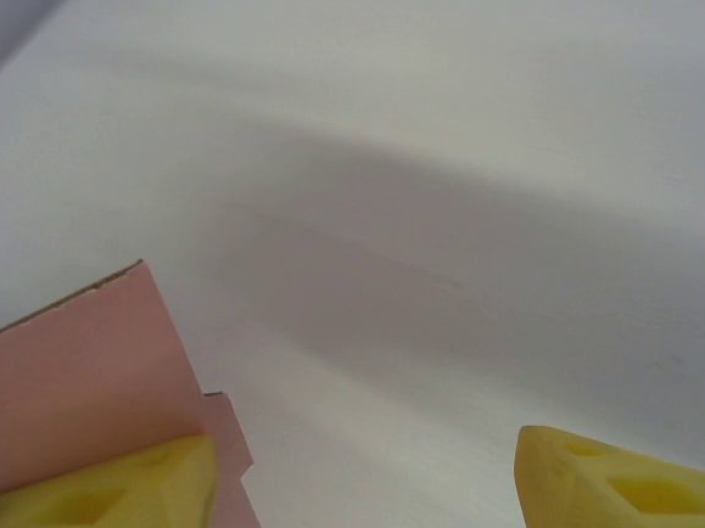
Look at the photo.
Prompt: Can you tell how far pixel (x=409, y=212) is from the camera, in inches? Round it.
Response: 12

Prompt: Can you tell how far pixel (x=166, y=516) is from the camera, in inches? Round it.
Response: 3

Prompt: Can you tell how far pixel (x=132, y=110) is from the camera, in inches? Round it.
Response: 18

Prompt: Can you tell how far pixel (x=212, y=353) is from the camera, in inches? Round it.
Response: 12

Prompt: Can you tell how far pixel (x=431, y=326) is from the camera, in inches? Round it.
Response: 10

